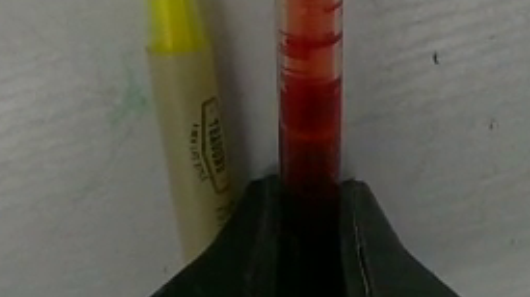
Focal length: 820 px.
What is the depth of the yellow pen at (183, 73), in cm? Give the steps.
True size ≈ 1.0 cm
Endpoints: (152, 79), (212, 68)
Size in the image = sqrt((212 - 152)^2 + (79 - 68)^2) = 61 px
Depth = focal length * true size / size in the image = 820 * 1.0 / 61 = 13.4 cm
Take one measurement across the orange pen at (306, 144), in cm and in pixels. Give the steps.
True size ≈ 1.1 cm
Endpoints: (279, 144), (339, 144)
Size in the image = 339 - 279 = 60 px
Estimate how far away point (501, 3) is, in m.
0.144
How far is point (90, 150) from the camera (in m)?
0.147
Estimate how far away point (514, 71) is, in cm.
14.8
